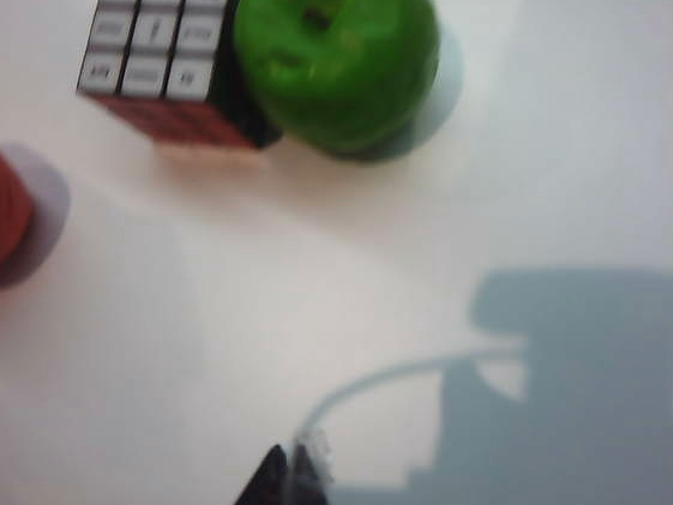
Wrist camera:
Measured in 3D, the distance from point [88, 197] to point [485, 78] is 200 millimetres.
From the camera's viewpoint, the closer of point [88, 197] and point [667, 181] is point [667, 181].
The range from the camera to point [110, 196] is 272 millimetres.
